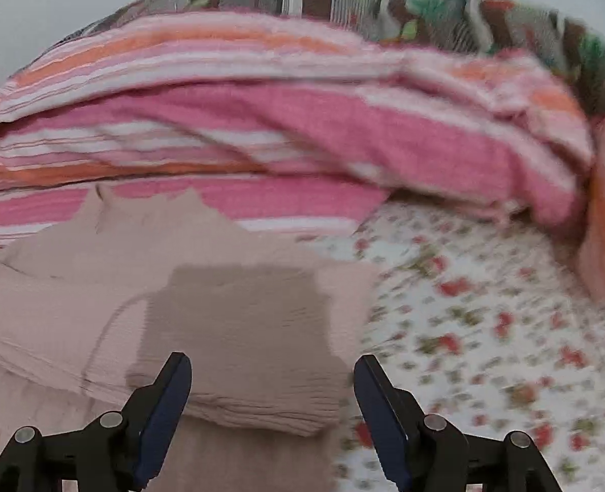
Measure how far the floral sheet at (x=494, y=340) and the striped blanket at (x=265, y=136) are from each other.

The vector from the floral sheet at (x=494, y=340) to the striped blanket at (x=265, y=136) has a length of 27.9 centimeters.

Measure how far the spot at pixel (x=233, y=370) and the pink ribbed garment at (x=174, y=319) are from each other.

The vector from the spot at pixel (x=233, y=370) to the pink ribbed garment at (x=174, y=319) has a length of 6.0 centimeters.

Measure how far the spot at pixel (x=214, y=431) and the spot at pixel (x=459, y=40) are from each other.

The vector from the spot at pixel (x=214, y=431) to the spot at pixel (x=459, y=40) has a length of 51.5 centimeters.

